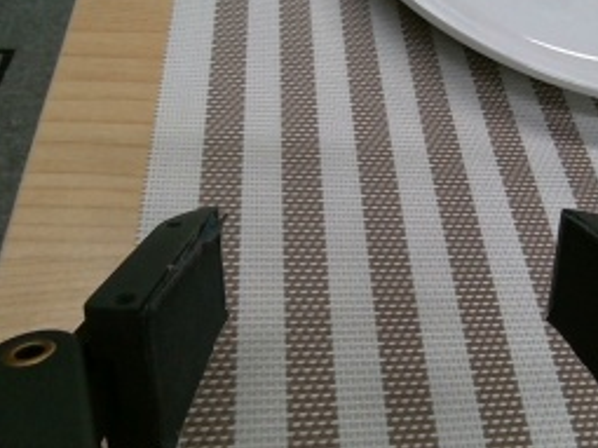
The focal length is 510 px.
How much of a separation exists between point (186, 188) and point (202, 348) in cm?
6.6

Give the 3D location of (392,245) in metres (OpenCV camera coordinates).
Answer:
(0.026, 0.006, 0.138)

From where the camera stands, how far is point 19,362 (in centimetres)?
6.5

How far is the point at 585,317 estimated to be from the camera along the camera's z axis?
0.08 m

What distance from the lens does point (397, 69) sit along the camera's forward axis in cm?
17.4

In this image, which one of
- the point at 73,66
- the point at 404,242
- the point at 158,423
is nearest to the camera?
the point at 158,423

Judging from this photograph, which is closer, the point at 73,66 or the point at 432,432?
the point at 432,432

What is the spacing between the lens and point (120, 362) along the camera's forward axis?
0.223 ft

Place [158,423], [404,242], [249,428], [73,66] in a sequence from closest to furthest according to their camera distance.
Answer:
[158,423]
[249,428]
[404,242]
[73,66]

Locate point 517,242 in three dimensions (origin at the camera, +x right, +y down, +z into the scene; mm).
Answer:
(63, 5, 141)

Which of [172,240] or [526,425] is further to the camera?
[526,425]

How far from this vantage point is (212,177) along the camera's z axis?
0.475 feet

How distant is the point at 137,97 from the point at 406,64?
3.54 inches

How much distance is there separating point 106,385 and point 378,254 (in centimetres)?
8.3

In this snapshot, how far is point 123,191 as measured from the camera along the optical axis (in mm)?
141

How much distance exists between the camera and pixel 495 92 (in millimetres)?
172

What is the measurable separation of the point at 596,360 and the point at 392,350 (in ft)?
0.17

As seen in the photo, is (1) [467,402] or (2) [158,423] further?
(1) [467,402]

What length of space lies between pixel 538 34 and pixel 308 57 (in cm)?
9.1

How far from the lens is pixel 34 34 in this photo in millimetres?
1074

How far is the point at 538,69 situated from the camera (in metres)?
0.15

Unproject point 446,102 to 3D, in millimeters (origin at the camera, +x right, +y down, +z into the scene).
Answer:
(50, -41, 167)

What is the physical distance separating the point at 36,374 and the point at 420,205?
108 mm
